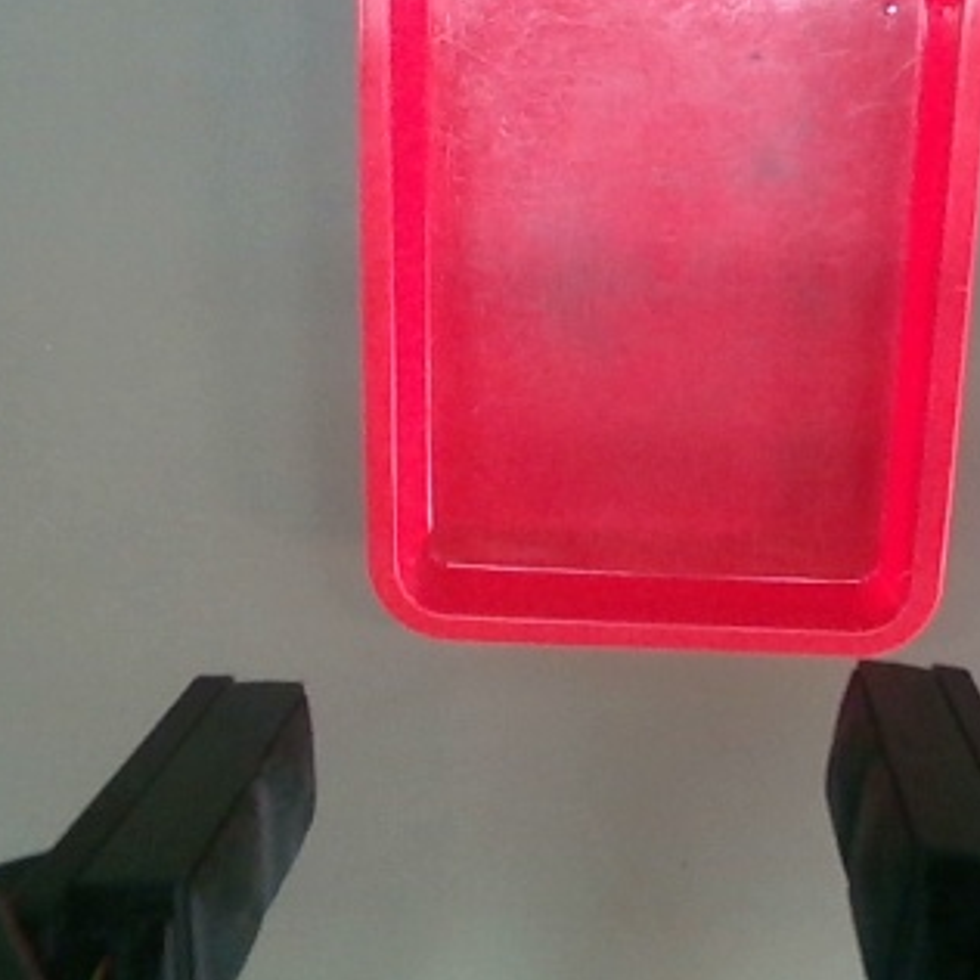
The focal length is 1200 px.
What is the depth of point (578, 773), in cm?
61.0
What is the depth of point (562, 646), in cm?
59.6
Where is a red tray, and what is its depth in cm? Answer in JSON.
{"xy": [674, 131], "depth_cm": 53.9}
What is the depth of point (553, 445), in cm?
57.0
